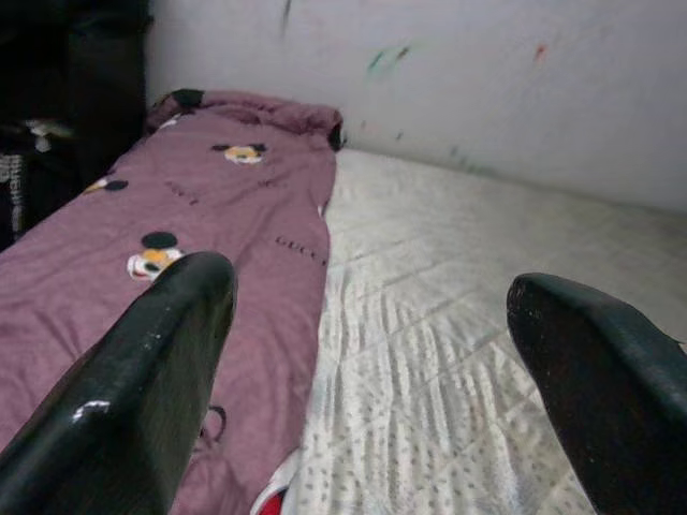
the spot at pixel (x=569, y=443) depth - 79 millimetres.
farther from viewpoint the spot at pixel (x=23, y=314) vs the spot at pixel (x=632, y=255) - The spot at pixel (x=632, y=255).
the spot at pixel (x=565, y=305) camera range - 80 millimetres.
